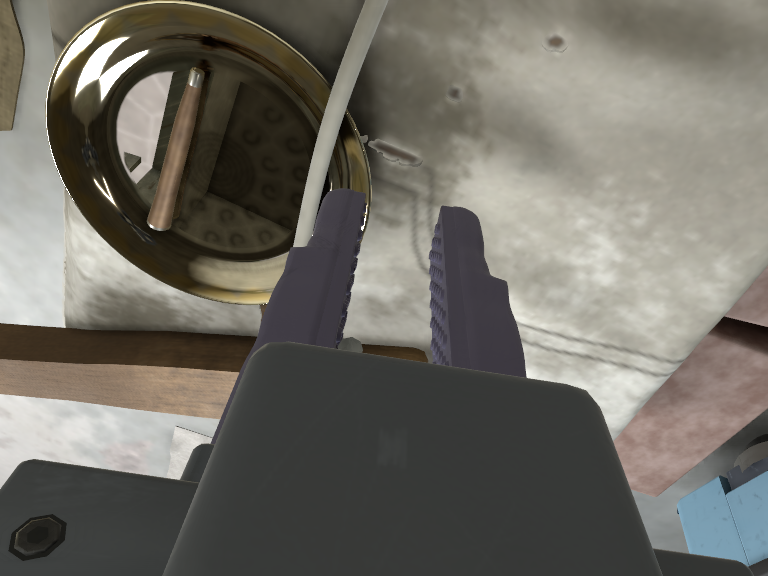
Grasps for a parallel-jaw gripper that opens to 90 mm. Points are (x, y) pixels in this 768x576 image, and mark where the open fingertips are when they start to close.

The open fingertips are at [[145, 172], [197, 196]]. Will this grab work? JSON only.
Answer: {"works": true}

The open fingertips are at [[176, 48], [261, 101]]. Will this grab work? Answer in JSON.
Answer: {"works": false, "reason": "off_balance"}

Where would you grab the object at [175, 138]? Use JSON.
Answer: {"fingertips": [[149, 137], [210, 164]]}

